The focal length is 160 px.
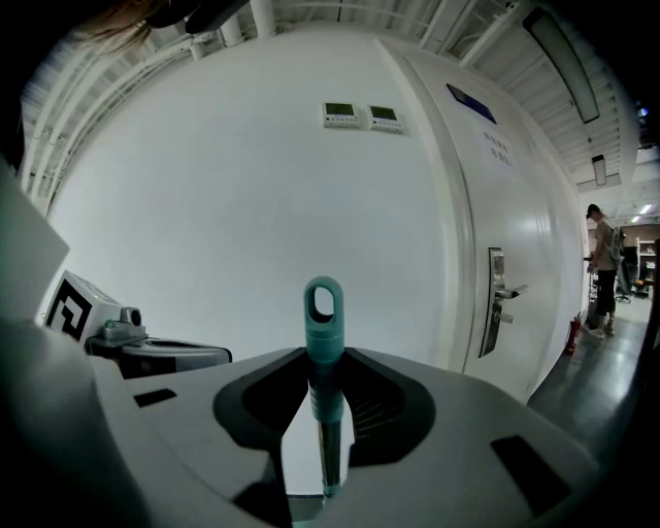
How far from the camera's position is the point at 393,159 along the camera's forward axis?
1.007 feet

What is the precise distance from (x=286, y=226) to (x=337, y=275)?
0.140 metres

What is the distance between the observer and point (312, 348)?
9.3 cm

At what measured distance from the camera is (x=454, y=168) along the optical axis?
0.975ft

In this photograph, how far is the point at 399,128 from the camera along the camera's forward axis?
0.299 metres

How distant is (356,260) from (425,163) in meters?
0.309

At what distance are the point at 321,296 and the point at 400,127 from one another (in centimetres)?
45.9

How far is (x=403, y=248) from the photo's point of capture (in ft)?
1.021

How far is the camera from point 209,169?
279 millimetres

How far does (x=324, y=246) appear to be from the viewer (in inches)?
11.80

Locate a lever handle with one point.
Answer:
[517, 292]

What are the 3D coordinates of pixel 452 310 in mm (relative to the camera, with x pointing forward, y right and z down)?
(304, 288, 105)

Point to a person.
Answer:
[601,271]

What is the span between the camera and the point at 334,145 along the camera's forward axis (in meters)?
0.298

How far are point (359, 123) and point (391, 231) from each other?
0.276 meters

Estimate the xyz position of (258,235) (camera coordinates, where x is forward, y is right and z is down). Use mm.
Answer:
(291, -142, -61)
